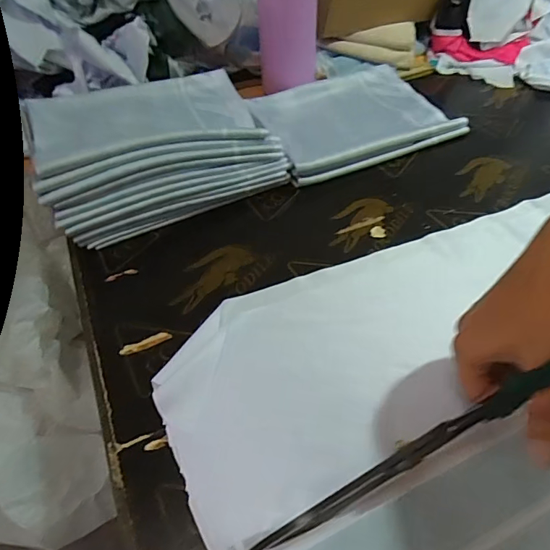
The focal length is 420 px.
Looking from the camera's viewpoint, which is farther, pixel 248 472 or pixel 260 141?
pixel 260 141

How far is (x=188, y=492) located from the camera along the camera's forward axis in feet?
1.07

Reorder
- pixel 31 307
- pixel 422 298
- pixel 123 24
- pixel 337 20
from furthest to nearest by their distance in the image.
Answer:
pixel 337 20
pixel 123 24
pixel 31 307
pixel 422 298

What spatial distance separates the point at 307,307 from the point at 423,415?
147mm

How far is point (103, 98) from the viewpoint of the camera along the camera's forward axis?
0.57 metres

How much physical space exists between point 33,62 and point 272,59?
369mm

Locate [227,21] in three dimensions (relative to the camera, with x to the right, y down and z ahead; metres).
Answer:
(-0.077, -0.414, 0.683)

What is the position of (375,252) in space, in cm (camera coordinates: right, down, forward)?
(11.8, -2.7, 48.9)

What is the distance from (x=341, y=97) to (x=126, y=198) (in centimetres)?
41.3

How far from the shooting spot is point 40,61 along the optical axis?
1.986ft

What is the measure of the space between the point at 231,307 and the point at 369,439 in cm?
18.3

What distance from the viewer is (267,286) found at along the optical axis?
46.1cm

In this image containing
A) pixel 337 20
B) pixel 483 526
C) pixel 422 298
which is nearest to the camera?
pixel 483 526

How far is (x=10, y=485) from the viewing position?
0.41 meters

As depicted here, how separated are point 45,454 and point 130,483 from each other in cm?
17.2

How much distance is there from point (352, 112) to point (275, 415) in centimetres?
51.6

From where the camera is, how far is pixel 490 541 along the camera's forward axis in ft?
0.97

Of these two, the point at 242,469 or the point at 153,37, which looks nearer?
the point at 242,469

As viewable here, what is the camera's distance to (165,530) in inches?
12.27

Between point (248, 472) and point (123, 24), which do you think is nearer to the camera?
point (248, 472)

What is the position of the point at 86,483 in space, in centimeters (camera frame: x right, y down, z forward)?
(-19.3, 21.4, 43.0)

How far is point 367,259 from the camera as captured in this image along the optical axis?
0.48 metres

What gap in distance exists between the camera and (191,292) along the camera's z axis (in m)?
0.46
